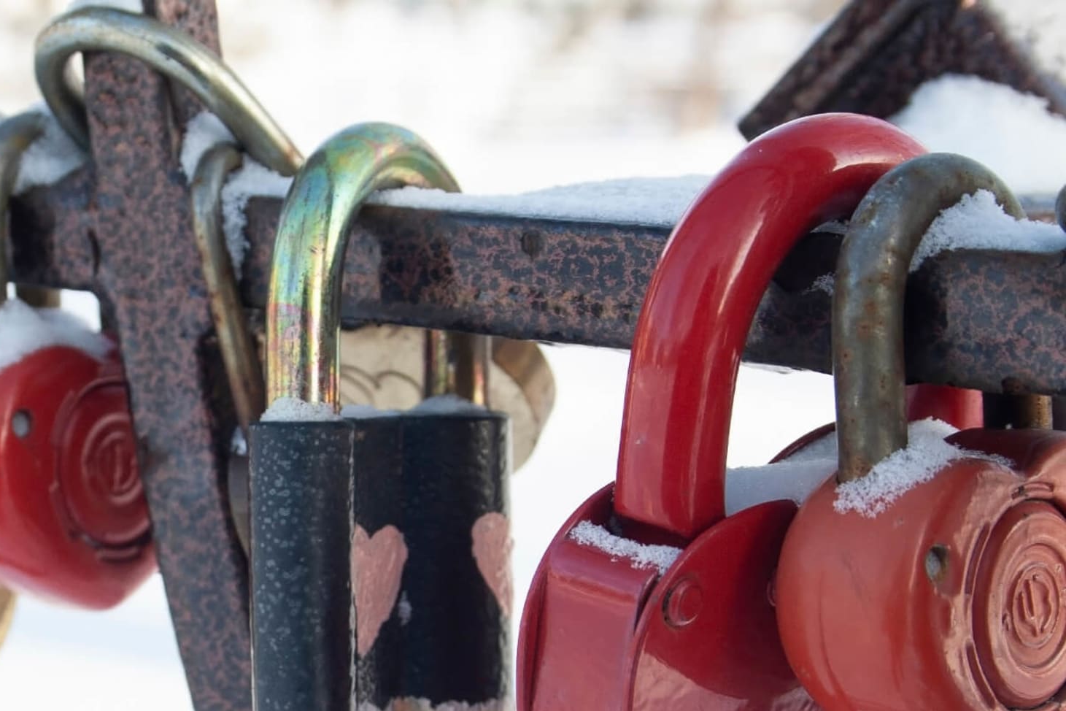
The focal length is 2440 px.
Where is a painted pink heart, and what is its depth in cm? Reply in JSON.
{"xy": [376, 581], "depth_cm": 36.6}
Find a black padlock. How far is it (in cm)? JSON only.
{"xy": [367, 506], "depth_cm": 36.4}
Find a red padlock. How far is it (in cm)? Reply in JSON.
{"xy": [31, 421], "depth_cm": 41.7}
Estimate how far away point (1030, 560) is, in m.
0.301
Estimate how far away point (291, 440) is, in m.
0.343
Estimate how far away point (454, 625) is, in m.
0.378
